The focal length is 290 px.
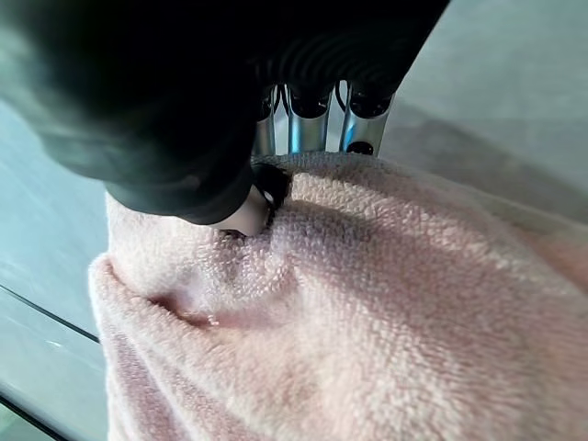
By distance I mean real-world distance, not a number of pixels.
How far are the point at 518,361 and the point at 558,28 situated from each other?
0.579 feet

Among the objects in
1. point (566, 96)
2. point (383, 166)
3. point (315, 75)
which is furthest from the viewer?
point (566, 96)

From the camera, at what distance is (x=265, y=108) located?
4.14 inches

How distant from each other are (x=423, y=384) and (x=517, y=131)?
0.160 meters

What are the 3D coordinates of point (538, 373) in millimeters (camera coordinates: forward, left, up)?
(108, -98, -52)

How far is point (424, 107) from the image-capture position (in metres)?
0.187

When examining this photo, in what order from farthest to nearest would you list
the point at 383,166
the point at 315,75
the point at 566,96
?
the point at 566,96
the point at 383,166
the point at 315,75

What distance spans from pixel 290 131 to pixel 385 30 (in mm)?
64

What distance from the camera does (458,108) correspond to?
18.0 cm

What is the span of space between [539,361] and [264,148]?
134 millimetres

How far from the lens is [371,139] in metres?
0.125

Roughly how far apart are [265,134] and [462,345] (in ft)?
0.372

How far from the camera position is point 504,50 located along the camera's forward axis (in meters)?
0.164

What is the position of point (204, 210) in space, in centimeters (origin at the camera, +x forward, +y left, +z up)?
(8.4, 2.2, 0.7)

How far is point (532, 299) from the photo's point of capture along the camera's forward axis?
11.6 cm

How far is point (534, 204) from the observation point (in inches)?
7.10

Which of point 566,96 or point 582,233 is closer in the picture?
point 582,233

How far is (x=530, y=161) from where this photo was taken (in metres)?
0.175

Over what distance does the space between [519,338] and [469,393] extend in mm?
30

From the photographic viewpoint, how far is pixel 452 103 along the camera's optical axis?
0.181 meters

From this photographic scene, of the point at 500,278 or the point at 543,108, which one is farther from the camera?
the point at 543,108

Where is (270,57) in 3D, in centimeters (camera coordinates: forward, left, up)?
(7.1, 0.2, 4.4)

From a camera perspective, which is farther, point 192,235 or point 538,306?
point 538,306
